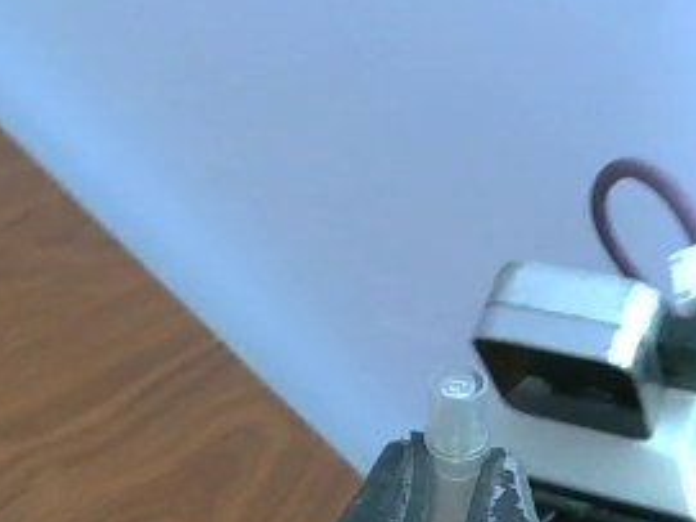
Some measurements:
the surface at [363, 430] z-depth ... 85.2 cm
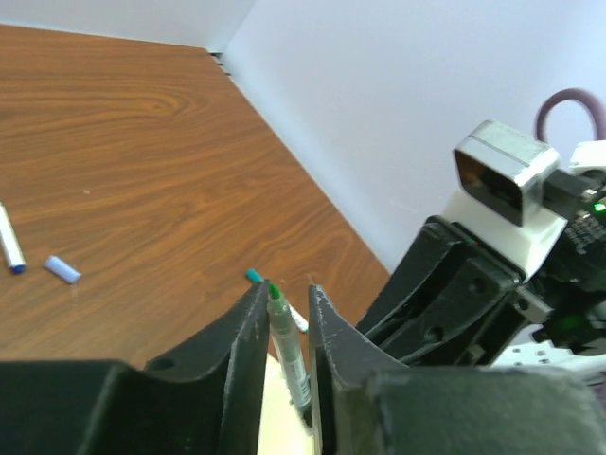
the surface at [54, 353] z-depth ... 31.9 cm
